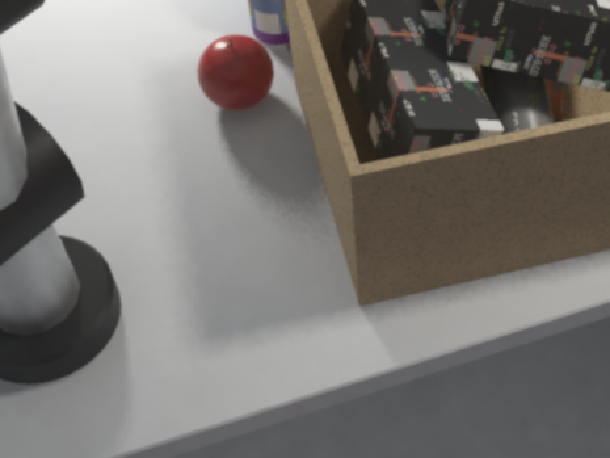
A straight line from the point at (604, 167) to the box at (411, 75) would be 17 centimetres long.
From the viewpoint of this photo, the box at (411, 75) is 82 centimetres away.
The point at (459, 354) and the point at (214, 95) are 34 centimetres apart.
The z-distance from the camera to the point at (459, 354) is 84 centimetres.
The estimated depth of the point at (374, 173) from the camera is 73 centimetres.
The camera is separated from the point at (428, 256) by 83 centimetres.
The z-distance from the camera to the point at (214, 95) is 97 centimetres.
